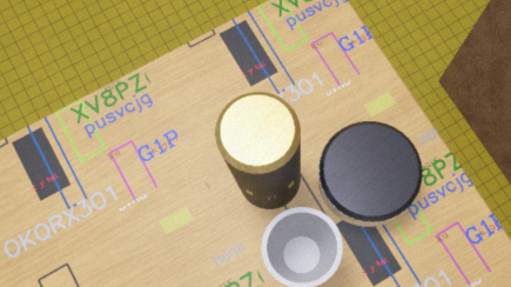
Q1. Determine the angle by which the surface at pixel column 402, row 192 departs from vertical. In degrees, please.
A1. 90

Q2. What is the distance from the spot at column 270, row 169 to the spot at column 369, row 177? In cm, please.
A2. 12

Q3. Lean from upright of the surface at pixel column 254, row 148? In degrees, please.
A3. 90

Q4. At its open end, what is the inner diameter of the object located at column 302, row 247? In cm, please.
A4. 5

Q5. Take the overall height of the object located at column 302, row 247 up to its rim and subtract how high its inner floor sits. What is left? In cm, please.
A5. 6

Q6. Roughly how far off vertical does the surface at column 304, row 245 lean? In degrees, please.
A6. 89

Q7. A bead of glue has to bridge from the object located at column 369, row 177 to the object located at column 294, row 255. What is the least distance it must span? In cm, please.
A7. 2

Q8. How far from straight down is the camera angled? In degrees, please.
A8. 18

